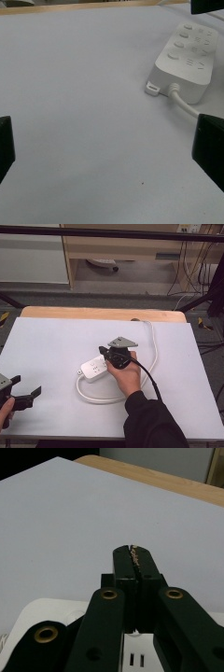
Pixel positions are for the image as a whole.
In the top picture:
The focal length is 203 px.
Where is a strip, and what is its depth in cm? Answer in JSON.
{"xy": [186, 61], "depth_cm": 25.8}
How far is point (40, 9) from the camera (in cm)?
43.3
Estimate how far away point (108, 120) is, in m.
0.219
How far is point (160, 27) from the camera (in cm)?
42.2
